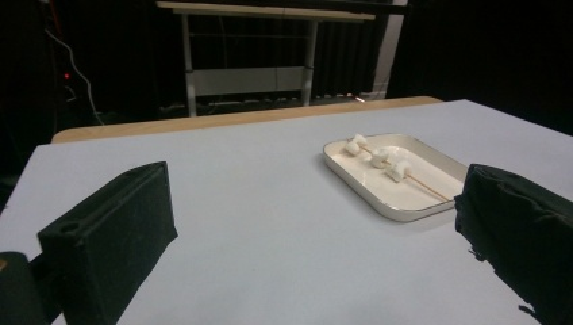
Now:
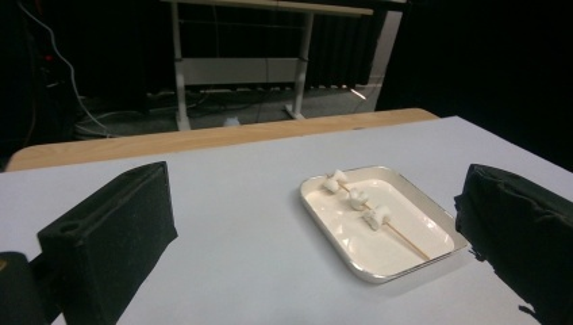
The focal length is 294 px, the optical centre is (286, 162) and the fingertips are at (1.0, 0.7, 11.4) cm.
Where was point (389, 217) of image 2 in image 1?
[410, 170]
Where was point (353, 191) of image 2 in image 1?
[374, 150]
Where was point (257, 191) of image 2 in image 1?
[282, 156]
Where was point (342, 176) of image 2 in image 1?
[362, 139]
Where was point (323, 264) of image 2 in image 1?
[352, 209]
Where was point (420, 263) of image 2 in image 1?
[442, 202]
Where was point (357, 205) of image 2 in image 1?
[378, 162]
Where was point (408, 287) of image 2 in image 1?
[434, 225]
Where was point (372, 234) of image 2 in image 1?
[395, 186]
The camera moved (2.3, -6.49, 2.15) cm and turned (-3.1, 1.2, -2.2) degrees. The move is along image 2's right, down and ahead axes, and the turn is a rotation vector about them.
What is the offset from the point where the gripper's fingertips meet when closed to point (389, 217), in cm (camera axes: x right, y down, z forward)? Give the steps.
Match in image 1: (410, 170)
Lens distortion: small
Without the rotation = (410, 170) rotated by (3.1, -1.2, 2.2) degrees = (403, 159)
Disparity in y = 159 - 217 = -58 px
Pixels from centre = 159 - 162 = -3 px
Depth = (focal length * move down - pixels from centre * move ahead) / disparity = (294 * (-6.49) - (-3) * 2.15) / (-58) = (-1908.06 - (-6.45)) / (-58) = -1901.61 / (-58) = 32.8 cm
Right of the camera = (x - centre x) * depth / focal length = (389 - 286) * 32.8 / 294 = 11.5 cm
Down from the camera = (y - centre y) * depth / focal length = (217 - 162) * 32.8 / 294 = 6.1 cm
Offset = (right, down, depth) - fingertips = (11.5, 6.1, 32.8) - (1.0, 0.7, 11.4) = (10.5, 5.4, 21.4) cm
If I closed now, would that point be between the fingertips? no
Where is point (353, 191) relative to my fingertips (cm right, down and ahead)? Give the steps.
Match in image 1: (374, 150)
Lens distortion: small
Without the rotation = (374, 150) rotated by (3.1, -1.2, 2.2) degrees = (368, 137)
Disparity in y = 137 - 191 = -54 px
Pixels from centre = 137 - 162 = -25 px
Depth = (focal length * move down - pixels from centre * move ahead) / disparity = (294 * (-6.49) - (-25) * 2.15) / (-54) = (-1908.06 - (-53.75)) / (-54) = -1854.31 / (-54) = 34.3 cm
Right of the camera = (x - centre x) * depth / focal length = (353 - 286) * 34.3 / 294 = 7.8 cm
Down from the camera = (y - centre y) * depth / focal length = (191 - 162) * 34.3 / 294 = 3.4 cm
Offset = (right, down, depth) - fingertips = (7.8, 3.4, 34.3) - (1.0, 0.7, 11.4) = (6.8, 2.7, 22.9) cm
If I closed now, would that point be between the fingertips? no
